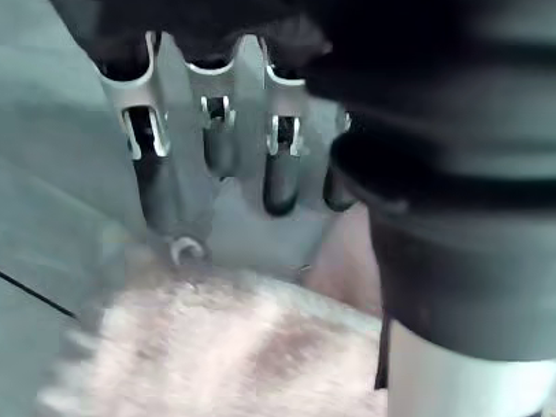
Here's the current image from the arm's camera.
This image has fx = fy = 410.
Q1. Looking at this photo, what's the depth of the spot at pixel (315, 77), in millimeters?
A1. 70 mm

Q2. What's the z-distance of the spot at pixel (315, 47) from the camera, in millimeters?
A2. 79 mm

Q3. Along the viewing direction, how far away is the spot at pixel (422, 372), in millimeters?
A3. 70 mm

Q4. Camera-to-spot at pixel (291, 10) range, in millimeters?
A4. 71 mm

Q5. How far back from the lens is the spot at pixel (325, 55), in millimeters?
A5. 68 mm

